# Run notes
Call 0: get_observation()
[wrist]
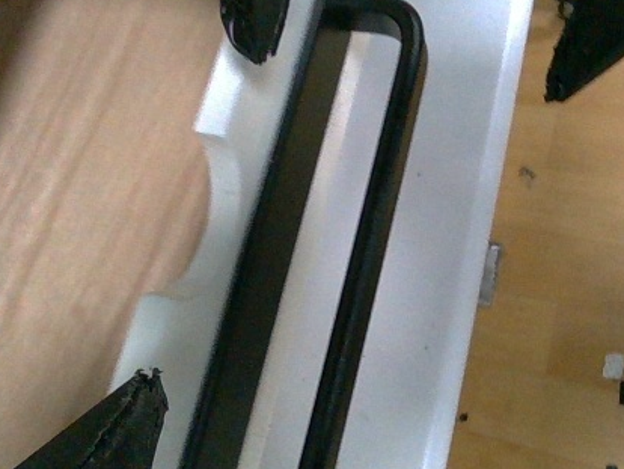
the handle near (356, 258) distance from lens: 15.5 centimeters
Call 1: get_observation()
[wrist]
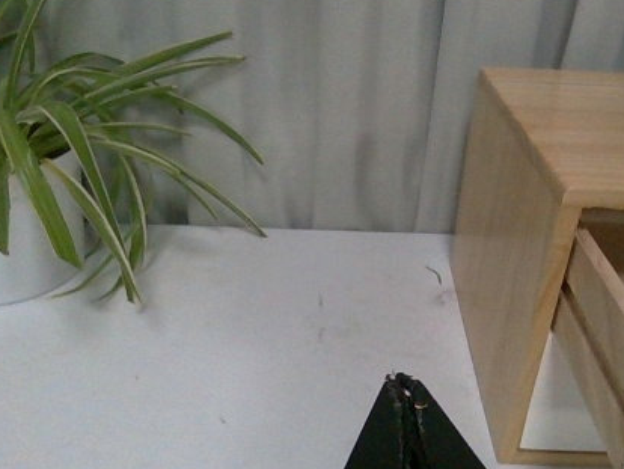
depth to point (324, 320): 54.6 centimeters
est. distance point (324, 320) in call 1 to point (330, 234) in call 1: 16.0 centimeters
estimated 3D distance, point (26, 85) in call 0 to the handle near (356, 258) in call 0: 18.8 centimeters
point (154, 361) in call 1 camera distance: 49.5 centimeters
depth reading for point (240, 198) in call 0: 15.2 centimeters
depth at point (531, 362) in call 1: 35.5 centimeters
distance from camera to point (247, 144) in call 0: 15.0 centimeters
